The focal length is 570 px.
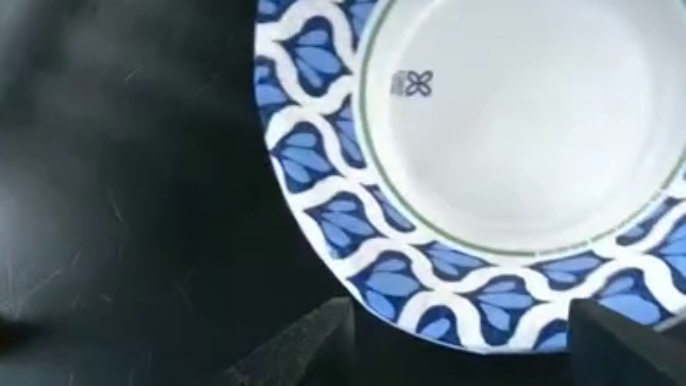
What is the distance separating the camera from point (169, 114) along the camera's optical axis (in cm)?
27.3

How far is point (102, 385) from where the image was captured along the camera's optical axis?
26.2 centimetres

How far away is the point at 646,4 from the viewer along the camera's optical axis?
20.0 centimetres

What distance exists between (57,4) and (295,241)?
178mm

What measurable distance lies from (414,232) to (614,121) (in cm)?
8.5

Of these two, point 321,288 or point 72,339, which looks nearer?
point 321,288

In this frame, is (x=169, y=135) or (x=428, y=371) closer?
(x=428, y=371)

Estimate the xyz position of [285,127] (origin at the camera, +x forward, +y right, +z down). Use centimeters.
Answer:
(20.1, -1.9, -2.2)

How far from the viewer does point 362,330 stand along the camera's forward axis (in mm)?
227

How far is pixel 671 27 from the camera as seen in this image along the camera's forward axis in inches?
7.70

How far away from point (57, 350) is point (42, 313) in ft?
0.062

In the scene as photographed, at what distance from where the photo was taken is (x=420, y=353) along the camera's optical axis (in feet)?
0.714

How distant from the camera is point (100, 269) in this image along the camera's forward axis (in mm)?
272

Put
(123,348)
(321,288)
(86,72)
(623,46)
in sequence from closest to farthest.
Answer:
(623,46), (321,288), (123,348), (86,72)

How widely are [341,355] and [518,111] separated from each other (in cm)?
15.4

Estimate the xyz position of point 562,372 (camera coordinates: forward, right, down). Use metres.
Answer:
(0.199, 0.081, 0.066)

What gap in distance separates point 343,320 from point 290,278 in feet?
0.484

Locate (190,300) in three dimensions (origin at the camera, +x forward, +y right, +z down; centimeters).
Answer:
(25.4, -6.5, 4.7)

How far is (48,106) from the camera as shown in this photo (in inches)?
11.67

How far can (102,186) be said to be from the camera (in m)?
0.278

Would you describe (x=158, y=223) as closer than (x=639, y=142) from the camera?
No

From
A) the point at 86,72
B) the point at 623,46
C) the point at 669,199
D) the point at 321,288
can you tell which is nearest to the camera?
the point at 669,199
